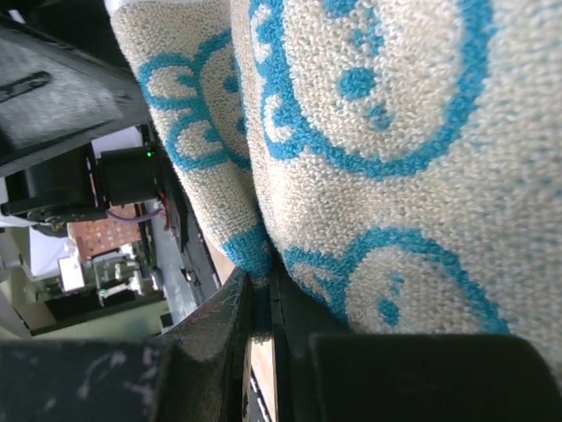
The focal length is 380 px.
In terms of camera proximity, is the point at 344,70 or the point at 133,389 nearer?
the point at 133,389

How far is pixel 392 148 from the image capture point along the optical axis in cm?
6.8

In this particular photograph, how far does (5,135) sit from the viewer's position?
0.140 meters

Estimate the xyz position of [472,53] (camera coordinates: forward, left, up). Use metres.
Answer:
(0.054, -0.027, 0.022)

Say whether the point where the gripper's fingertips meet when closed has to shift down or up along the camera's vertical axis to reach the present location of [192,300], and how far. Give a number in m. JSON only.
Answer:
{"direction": "down", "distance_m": 0.090}

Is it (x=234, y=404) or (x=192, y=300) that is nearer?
(x=234, y=404)

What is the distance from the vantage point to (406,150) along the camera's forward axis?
0.216 ft

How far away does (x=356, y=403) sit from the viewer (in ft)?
0.108

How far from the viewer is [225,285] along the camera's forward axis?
0.368 ft

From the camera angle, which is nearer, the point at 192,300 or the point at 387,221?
the point at 387,221

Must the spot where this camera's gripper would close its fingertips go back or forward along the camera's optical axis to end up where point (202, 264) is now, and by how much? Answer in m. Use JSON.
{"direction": "forward", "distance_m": 0.202}

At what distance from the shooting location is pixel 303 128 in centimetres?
8.1

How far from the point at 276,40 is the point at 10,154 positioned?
0.398ft

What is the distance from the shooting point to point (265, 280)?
0.390ft

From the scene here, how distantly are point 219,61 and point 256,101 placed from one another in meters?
0.028

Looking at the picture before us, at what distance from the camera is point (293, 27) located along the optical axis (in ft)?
0.254

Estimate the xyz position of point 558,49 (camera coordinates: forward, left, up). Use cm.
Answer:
(4.8, -3.5, 2.0)

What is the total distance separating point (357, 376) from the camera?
3.5 centimetres

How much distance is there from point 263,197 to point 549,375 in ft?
0.275

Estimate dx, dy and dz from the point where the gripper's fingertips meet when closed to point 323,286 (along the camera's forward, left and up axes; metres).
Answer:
(-0.057, -0.016, 0.003)

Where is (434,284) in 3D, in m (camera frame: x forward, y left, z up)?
(0.068, -0.027, -0.013)

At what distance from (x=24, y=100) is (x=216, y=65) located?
72 mm

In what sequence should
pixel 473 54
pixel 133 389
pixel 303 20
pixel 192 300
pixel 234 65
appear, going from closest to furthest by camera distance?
pixel 133 389, pixel 473 54, pixel 303 20, pixel 234 65, pixel 192 300

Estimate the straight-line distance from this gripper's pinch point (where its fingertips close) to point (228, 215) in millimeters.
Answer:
39

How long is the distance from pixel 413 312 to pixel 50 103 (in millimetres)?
134

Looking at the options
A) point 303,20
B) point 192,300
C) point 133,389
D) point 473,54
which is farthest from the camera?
point 192,300

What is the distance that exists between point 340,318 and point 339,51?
5.7 centimetres
